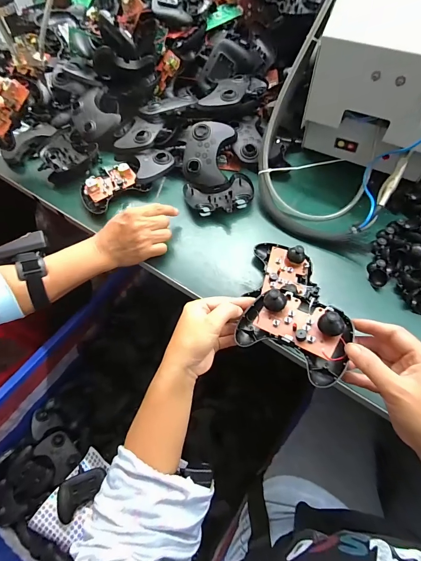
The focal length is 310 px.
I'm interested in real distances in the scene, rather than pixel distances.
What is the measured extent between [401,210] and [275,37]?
1.528 feet

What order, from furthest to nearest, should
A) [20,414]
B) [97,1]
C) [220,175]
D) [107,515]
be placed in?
[20,414] → [97,1] → [220,175] → [107,515]

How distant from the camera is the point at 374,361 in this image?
0.297 metres

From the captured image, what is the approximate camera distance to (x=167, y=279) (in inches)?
19.01

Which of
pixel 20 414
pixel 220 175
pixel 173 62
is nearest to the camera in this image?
pixel 220 175

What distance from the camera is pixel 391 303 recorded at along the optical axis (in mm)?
448

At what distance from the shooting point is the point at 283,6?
2.027 feet

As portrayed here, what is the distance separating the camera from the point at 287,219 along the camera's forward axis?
1.756 ft

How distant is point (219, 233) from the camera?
0.536 metres

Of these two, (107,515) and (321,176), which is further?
(321,176)

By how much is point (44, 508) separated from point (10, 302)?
0.679 m

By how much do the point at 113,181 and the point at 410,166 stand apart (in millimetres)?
529

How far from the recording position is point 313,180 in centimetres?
57.7

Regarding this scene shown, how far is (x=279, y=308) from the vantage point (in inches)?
14.28

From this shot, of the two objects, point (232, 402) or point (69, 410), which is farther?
point (69, 410)

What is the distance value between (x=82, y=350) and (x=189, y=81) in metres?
0.740

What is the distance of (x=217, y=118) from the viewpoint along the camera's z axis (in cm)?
59.2

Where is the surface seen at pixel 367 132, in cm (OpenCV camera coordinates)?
(26.8, -25.2, 52.1)

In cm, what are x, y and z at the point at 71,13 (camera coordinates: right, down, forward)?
(-33.5, -64.5, 73.0)

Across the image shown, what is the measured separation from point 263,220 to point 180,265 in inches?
6.61

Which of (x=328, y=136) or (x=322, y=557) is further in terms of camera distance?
(x=328, y=136)

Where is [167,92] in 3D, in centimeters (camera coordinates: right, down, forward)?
(-9.5, -42.0, 67.8)

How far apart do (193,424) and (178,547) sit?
0.461 meters
